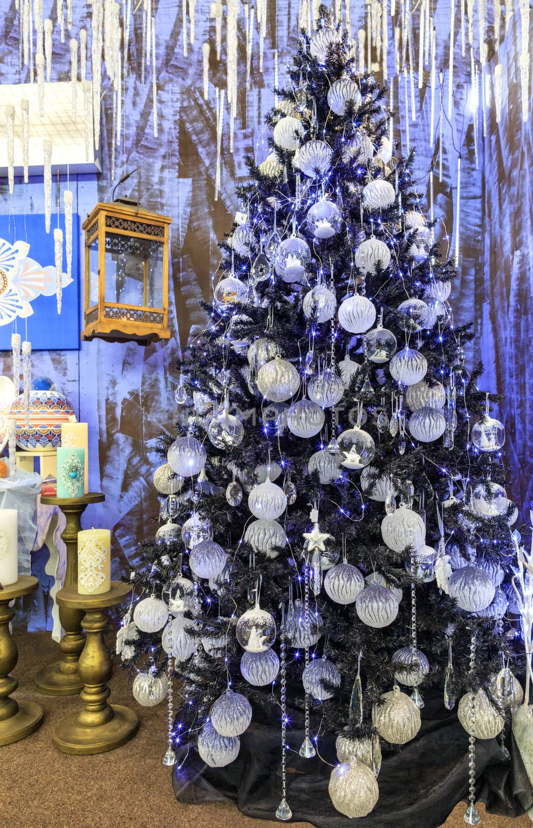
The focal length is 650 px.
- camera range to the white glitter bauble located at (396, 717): 1.09 metres
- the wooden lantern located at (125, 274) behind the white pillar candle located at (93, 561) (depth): 0.31 metres
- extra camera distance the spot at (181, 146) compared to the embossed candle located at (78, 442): 0.33 metres
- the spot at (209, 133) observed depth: 2.02 metres
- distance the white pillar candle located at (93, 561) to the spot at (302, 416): 0.62 metres
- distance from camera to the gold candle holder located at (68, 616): 1.66 metres
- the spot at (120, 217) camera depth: 1.69 metres
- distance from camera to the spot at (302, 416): 1.11 metres
